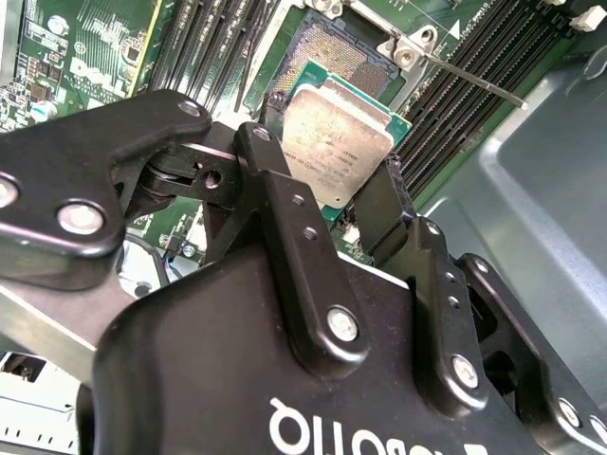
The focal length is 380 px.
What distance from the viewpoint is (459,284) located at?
0.102 meters

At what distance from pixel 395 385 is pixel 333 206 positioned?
0.101 m

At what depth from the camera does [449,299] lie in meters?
0.094

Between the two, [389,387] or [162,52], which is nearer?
[389,387]

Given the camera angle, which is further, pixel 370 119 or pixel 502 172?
pixel 502 172

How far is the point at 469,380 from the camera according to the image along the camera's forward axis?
73 millimetres

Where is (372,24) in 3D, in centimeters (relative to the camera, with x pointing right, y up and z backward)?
(3.2, 9.3, -17.1)

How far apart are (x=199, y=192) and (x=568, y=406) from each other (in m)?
0.109

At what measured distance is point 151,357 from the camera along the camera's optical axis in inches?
2.11

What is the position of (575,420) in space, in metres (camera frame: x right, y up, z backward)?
(0.063, -0.045, -0.086)

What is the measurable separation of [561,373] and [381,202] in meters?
0.077

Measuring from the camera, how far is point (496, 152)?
20.2cm

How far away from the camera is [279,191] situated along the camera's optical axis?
0.296 feet

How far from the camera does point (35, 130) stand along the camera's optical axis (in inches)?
2.77

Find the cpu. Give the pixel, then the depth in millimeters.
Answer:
(335, 136), 145 millimeters

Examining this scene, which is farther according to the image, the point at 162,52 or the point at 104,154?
the point at 162,52

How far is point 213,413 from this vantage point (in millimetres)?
52

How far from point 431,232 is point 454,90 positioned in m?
0.100
